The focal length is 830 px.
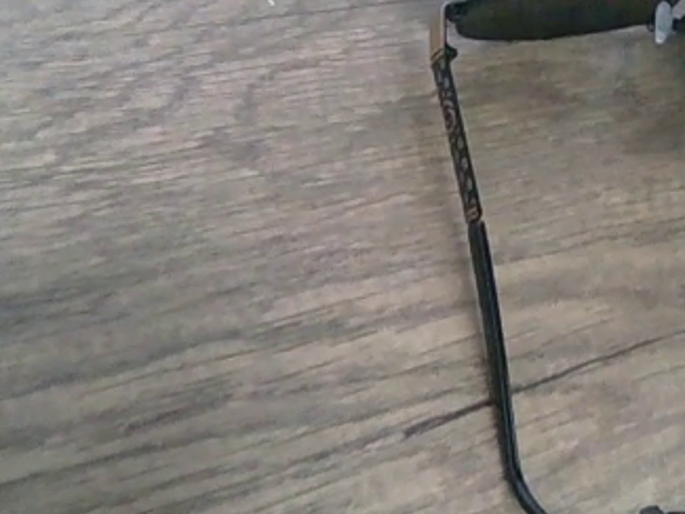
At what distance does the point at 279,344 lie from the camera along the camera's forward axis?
7.24 inches

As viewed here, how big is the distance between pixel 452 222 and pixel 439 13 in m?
0.065

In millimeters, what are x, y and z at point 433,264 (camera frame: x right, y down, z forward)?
(22, 2, 203)

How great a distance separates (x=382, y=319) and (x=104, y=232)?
0.066 metres

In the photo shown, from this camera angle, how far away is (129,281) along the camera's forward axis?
180mm

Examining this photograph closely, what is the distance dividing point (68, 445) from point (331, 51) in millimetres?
120

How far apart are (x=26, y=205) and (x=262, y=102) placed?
0.206ft

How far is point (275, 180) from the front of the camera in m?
0.199

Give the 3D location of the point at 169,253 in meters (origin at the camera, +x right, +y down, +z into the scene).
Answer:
(-0.039, -0.001, 0.185)

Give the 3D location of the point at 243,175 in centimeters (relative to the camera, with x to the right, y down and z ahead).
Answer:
(-2.4, -1.9, 19.8)

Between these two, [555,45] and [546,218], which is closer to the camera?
[546,218]

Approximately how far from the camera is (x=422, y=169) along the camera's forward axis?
21.3 centimetres

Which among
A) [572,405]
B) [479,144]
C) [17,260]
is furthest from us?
[479,144]

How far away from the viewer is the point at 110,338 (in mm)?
174

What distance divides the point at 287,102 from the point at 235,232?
0.130 feet

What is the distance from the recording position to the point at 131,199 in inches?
7.36

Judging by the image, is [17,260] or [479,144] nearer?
[17,260]

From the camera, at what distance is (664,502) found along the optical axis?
197 millimetres

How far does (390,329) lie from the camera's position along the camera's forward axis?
0.193 m

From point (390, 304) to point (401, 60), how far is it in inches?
2.81

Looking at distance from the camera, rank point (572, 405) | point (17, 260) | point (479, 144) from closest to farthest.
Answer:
point (17, 260), point (572, 405), point (479, 144)

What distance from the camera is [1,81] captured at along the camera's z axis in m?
0.189
